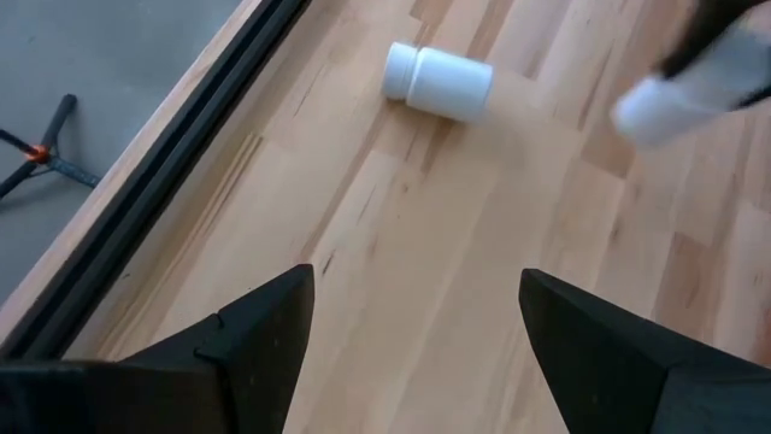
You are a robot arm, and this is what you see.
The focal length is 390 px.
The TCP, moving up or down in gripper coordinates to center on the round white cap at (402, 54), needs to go 7 cm up.
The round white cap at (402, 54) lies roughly 19 cm from the fingertips.
